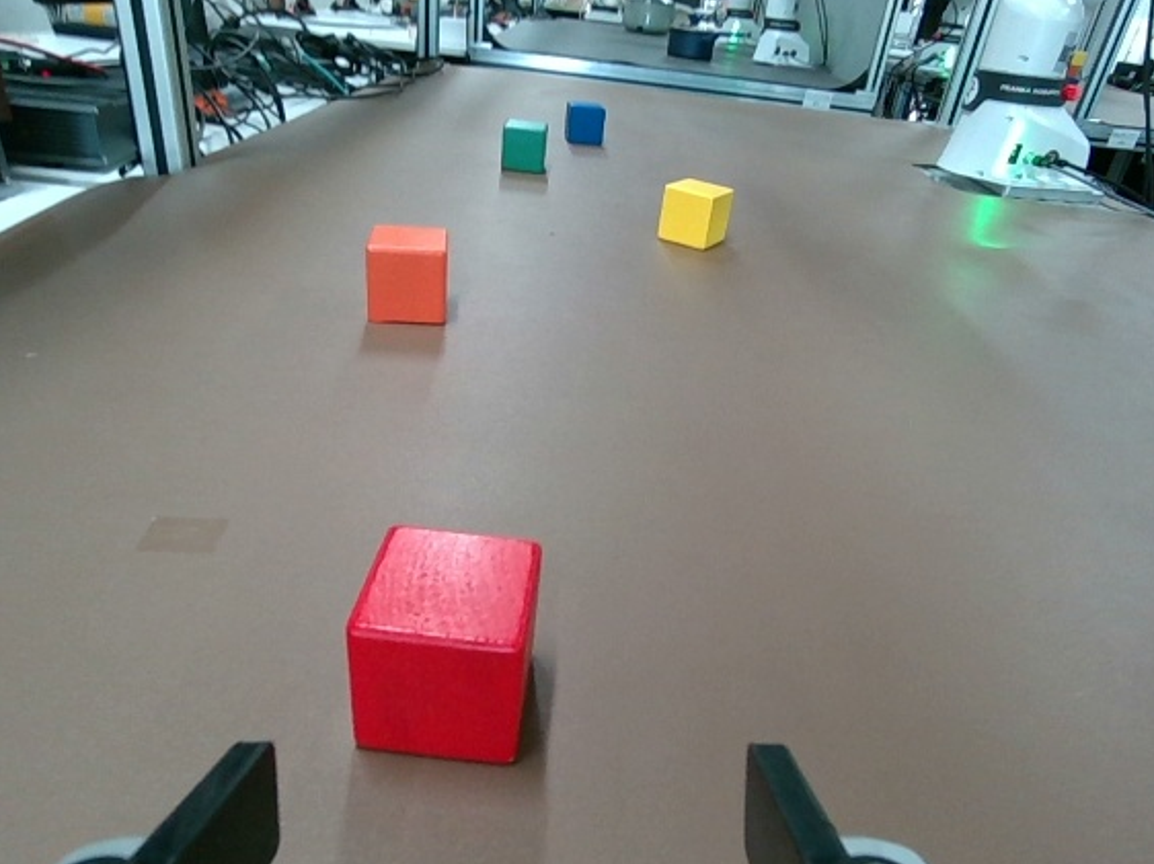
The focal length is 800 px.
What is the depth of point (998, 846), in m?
0.230
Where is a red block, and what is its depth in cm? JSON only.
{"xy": [440, 629], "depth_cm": 21.7}
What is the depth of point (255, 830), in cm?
14.1
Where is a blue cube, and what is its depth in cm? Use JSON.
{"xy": [586, 120], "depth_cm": 112.1}
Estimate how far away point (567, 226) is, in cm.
74.8
